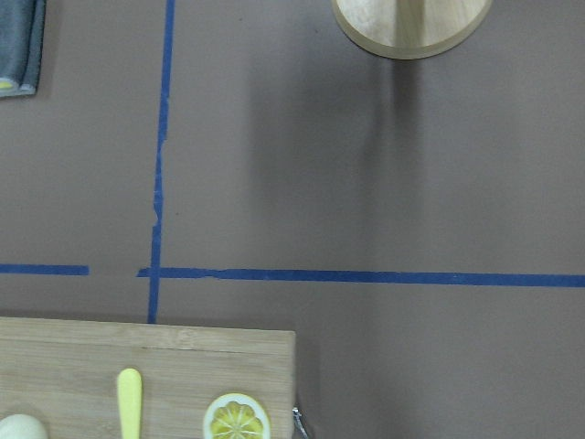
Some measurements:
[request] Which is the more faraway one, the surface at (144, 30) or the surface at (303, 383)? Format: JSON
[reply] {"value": "surface at (144, 30)"}
